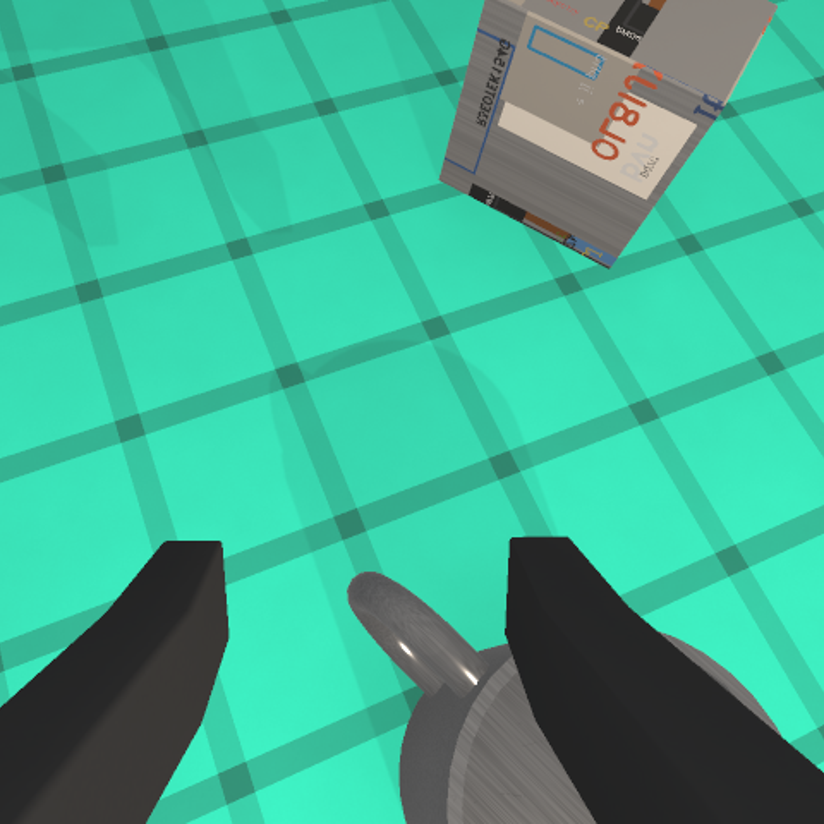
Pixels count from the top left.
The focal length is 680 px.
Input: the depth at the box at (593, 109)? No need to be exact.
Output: 222 mm
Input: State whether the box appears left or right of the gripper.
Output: Right
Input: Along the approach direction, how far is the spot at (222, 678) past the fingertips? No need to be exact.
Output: 75 mm
